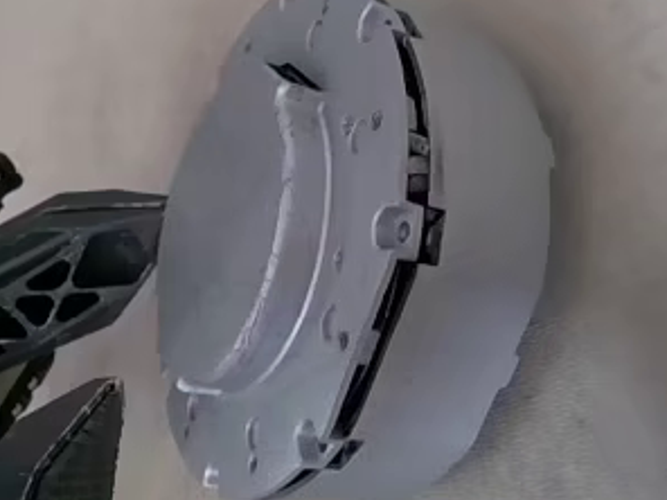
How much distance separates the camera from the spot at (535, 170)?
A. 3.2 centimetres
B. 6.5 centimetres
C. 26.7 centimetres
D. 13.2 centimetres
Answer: D. 13.2 centimetres
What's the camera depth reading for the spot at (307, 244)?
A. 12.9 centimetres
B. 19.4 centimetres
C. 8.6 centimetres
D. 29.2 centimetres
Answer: A. 12.9 centimetres
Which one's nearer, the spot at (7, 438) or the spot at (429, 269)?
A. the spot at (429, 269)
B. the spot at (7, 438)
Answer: B. the spot at (7, 438)
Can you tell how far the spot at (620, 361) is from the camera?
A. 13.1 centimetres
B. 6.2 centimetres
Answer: A. 13.1 centimetres
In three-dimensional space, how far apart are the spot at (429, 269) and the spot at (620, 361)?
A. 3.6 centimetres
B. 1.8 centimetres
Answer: A. 3.6 centimetres
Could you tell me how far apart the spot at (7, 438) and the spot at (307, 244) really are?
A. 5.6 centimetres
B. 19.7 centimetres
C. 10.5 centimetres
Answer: A. 5.6 centimetres
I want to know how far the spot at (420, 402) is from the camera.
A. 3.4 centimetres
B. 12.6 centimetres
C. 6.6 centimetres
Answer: B. 12.6 centimetres
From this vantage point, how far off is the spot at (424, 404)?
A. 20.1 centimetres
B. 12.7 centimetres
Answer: B. 12.7 centimetres
